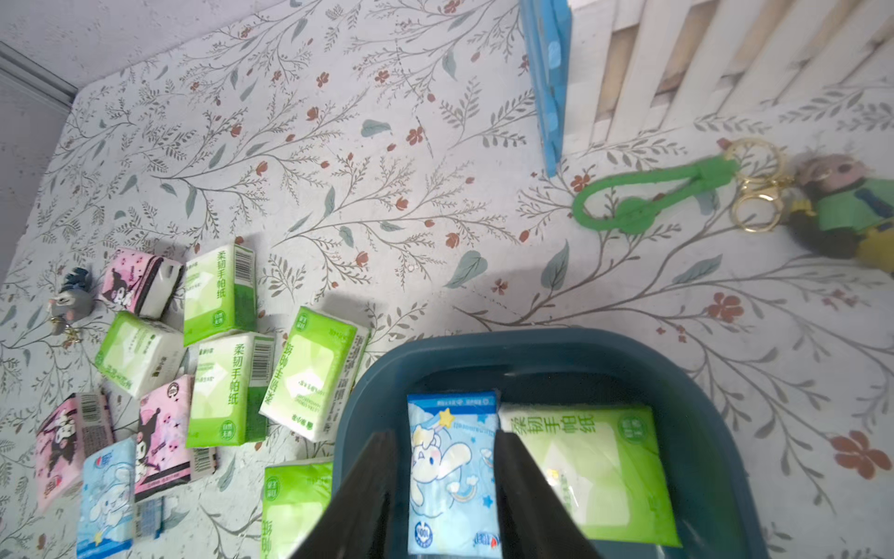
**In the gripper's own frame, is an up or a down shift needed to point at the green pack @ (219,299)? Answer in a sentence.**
To aim directly at the green pack @ (219,299), the end effector must shift, in its own frame, down.

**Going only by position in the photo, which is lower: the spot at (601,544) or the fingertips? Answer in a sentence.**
The spot at (601,544) is lower in the photo.

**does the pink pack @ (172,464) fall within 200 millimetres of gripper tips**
No.

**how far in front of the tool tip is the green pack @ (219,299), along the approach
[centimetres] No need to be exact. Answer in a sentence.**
Depth-wise, along the approach, the green pack @ (219,299) lies in front of the fingers by 16 centimetres.

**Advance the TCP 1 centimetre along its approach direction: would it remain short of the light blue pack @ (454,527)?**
Yes.

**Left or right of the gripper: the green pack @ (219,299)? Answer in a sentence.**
To bring the tool in line with the green pack @ (219,299), nudge it left.

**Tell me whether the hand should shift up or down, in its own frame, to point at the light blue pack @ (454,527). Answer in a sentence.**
To aim directly at the light blue pack @ (454,527), the end effector must shift, in its own frame, down.

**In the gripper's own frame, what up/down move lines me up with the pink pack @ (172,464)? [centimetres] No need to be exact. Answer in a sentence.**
In the gripper's frame, the vertical correction needed to align with the pink pack @ (172,464) is 13 centimetres down.

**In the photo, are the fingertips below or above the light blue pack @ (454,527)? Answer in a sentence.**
The fingertips appear above the light blue pack @ (454,527) in the photo.

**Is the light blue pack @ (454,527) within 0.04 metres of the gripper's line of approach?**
No.

